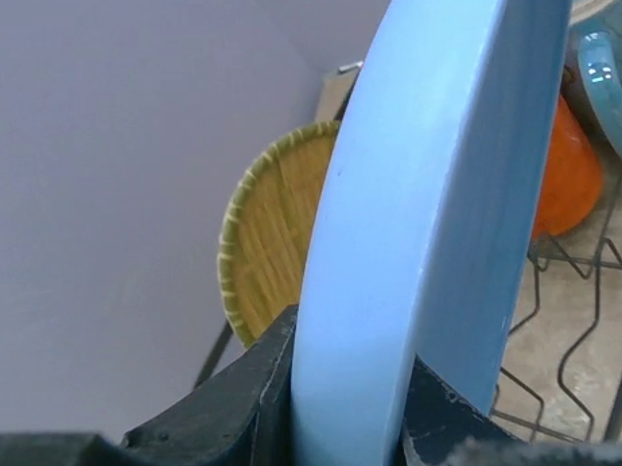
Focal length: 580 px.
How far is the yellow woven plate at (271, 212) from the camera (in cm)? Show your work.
Actual size ≈ 13.2 cm
Edge pixels: (242, 341), (291, 132)
Size in pixels = √((291 − 242)² + (341 − 132)²) = 215 px
Depth = focal length × actual size ÷ size in pixels = 580 × 13.2 ÷ 215 = 35.6 cm
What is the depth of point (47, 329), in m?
0.42
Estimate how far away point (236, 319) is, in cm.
34.5
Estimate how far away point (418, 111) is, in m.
0.08
